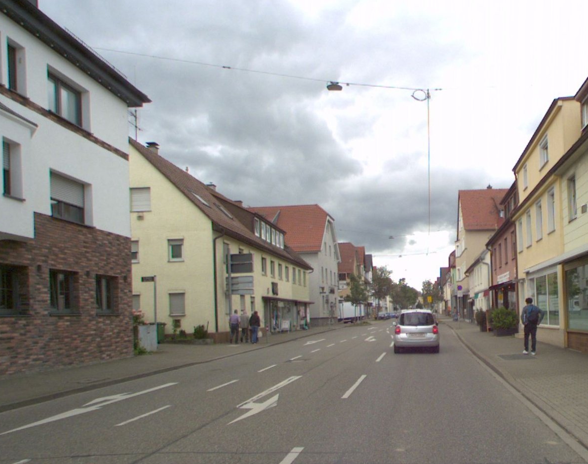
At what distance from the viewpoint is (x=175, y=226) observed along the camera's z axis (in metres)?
27.0

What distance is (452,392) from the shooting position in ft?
26.7

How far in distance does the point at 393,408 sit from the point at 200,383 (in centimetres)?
587

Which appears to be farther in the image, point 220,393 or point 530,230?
point 530,230

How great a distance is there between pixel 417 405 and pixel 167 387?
20.2ft

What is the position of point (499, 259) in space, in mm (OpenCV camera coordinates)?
(12196, 1458, 26905)

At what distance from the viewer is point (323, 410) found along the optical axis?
283 inches

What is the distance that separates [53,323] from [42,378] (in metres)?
2.17

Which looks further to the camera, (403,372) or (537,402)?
(403,372)

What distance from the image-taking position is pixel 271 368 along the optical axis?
13.6m

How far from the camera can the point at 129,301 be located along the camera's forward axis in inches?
737

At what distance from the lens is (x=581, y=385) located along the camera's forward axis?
25.1 feet

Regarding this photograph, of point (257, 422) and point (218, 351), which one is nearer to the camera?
point (257, 422)

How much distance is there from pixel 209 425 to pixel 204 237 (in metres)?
20.2

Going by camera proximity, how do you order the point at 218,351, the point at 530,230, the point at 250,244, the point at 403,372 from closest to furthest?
the point at 403,372
the point at 530,230
the point at 218,351
the point at 250,244

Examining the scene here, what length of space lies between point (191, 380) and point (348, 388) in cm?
480

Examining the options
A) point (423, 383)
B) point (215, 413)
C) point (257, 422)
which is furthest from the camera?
point (423, 383)

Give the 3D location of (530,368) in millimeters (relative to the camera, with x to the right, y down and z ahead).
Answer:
(5456, 3079, 10030)

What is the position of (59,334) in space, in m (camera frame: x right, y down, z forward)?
(-6.31, 2.98, 15.37)

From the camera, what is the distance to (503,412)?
243 inches

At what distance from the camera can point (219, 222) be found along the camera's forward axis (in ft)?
88.9

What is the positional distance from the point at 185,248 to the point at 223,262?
2048 millimetres

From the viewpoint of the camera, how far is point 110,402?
9971mm
